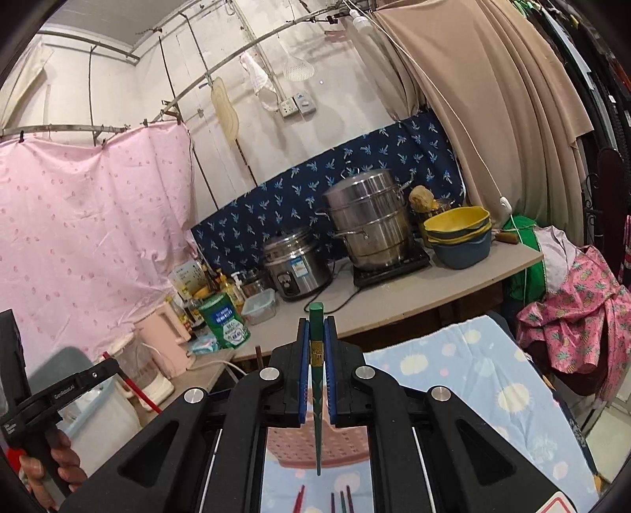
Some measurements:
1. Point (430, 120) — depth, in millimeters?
896 millimeters
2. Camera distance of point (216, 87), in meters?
0.879 meters
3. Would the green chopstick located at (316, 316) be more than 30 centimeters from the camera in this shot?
no
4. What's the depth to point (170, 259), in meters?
1.126 meters
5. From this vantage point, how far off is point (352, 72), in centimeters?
98.8 centimeters
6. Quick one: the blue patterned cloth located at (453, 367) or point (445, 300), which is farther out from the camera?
point (445, 300)
